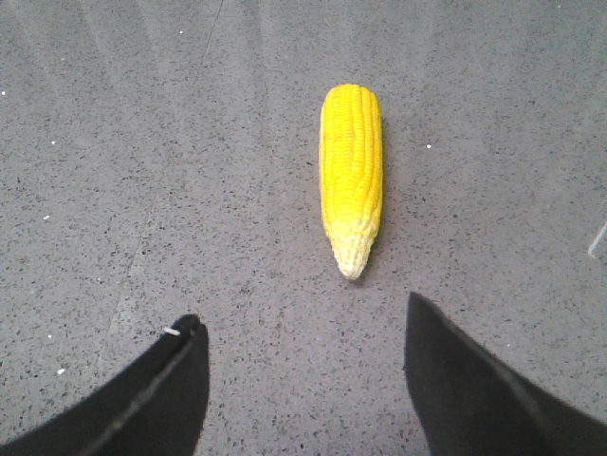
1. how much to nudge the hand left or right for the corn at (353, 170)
1.3 inches right
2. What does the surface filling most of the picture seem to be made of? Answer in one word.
Stone
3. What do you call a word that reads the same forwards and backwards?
A palindrome
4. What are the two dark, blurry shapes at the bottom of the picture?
The gripper's fingers
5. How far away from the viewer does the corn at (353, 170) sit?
about 12.9 inches
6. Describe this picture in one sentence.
A yellow ear of corn lies on a speckled dark grey surface, with two dark gripper fingers reaching in from the bottom edge.
